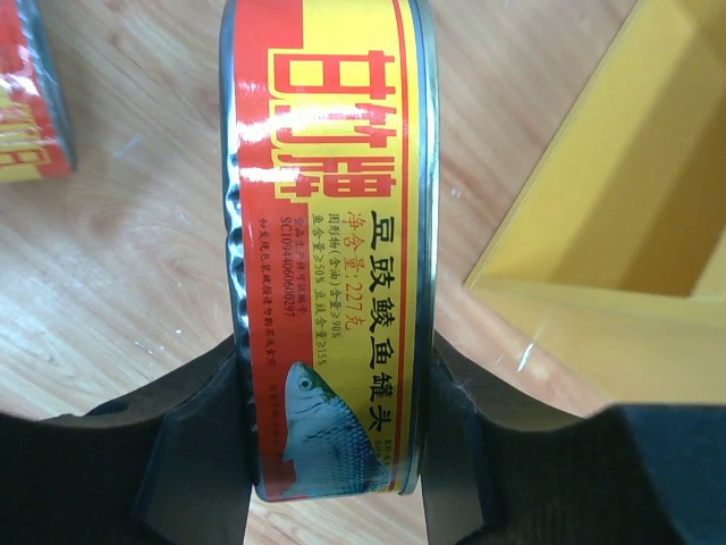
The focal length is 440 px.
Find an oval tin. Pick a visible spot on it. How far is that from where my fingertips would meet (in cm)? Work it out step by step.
Where the fingertips would meet: pixel (340, 327), depth ≈ 14.9 cm
Oval tin: pixel (329, 87), depth ≈ 8.7 cm
Ahead = object depth − fingertip depth = 8.7 − 14.9 = -6.2 cm
Right of the fingertips ≈ 0.0 cm
Down from the fingertips ≈ -5.5 cm
Straight-line distance = √(ahead² + right² + down²) = √((-6.2)² + 0.0² + (-5.5)²) = 8.3 cm
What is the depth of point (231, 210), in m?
0.089
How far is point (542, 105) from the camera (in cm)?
37.8
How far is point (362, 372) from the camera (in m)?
0.100
